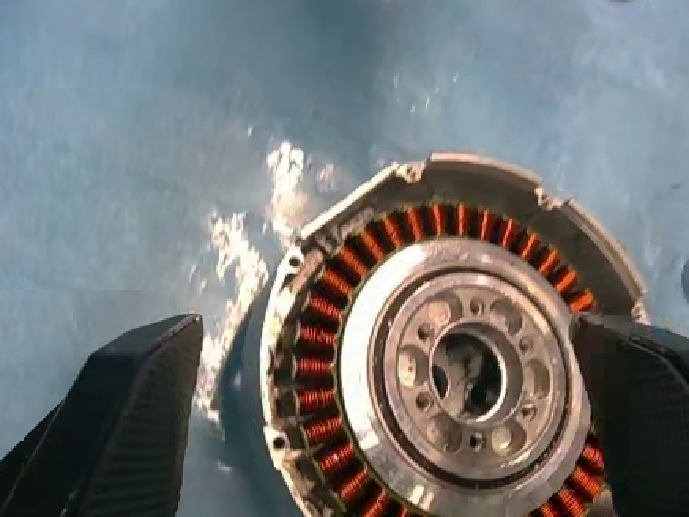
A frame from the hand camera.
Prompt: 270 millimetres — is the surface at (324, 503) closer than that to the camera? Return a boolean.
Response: true

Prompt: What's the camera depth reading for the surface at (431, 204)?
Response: 147 millimetres

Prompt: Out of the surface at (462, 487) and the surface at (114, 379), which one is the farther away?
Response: the surface at (462, 487)

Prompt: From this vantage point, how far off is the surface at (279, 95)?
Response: 170 millimetres

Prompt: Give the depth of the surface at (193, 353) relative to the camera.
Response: 99 millimetres

